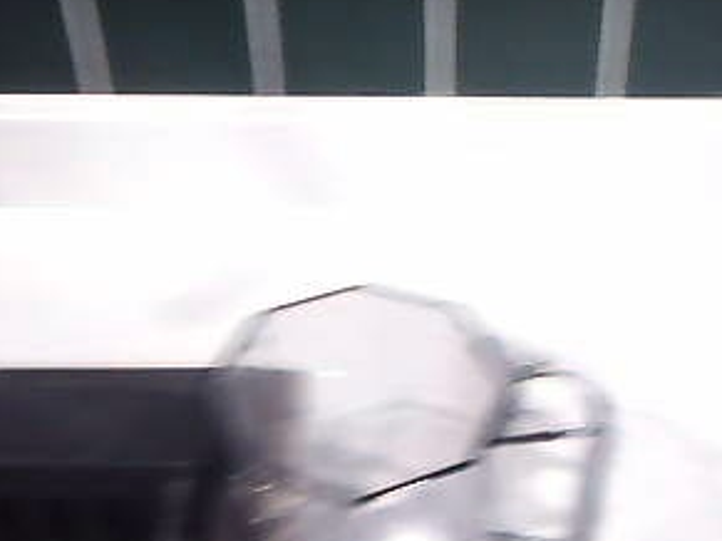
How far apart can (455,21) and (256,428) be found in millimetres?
241

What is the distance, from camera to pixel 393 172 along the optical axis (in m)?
0.52

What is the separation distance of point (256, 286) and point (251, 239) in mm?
35

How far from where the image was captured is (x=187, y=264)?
50.8cm

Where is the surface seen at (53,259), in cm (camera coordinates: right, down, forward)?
(-13.6, -0.5, 51.4)

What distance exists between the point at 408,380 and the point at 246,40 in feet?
0.71

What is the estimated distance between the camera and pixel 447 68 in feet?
1.64

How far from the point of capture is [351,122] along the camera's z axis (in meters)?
0.50

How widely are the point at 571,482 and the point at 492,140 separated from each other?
0.559 feet

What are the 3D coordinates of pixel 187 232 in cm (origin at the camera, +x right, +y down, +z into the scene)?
(-8.0, -1.8, 52.6)

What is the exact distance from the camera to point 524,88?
19.79 inches

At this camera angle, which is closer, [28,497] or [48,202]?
[28,497]

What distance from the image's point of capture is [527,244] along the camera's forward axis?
51.2cm

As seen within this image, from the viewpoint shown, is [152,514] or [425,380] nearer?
[425,380]

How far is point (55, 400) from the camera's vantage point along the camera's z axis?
1.428 feet

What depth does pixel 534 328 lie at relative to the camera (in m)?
0.47

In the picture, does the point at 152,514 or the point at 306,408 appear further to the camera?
the point at 152,514

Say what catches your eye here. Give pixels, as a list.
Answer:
- mug (415, 470)
